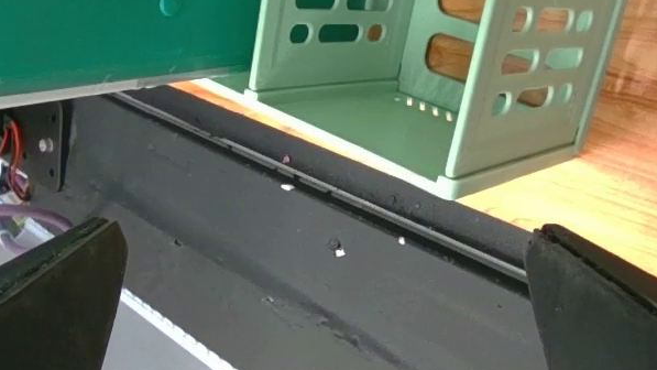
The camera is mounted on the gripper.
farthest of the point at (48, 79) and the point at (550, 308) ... point at (48, 79)
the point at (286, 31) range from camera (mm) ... 243
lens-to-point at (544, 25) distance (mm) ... 211
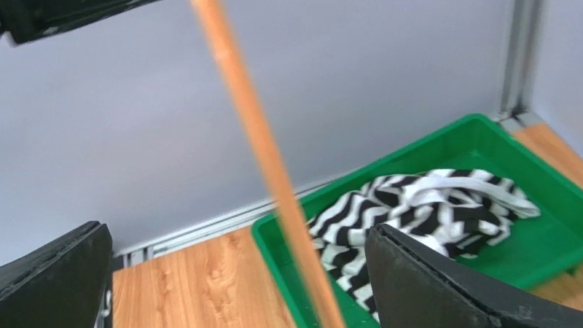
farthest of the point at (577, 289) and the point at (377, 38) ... point at (377, 38)
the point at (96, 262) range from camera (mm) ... 133
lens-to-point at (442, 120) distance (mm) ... 808
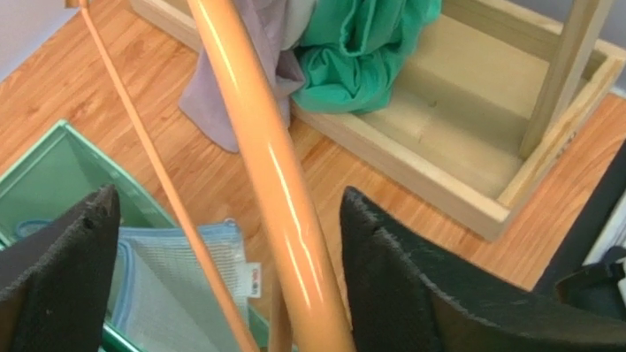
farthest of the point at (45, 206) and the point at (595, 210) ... point at (595, 210)
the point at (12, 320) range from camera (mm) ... 75
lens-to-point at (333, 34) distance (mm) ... 513
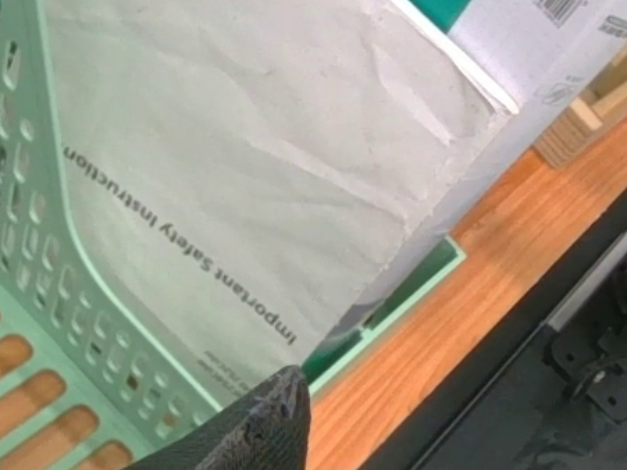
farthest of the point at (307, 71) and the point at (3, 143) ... point at (3, 143)
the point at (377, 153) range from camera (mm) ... 332
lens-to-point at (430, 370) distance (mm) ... 546
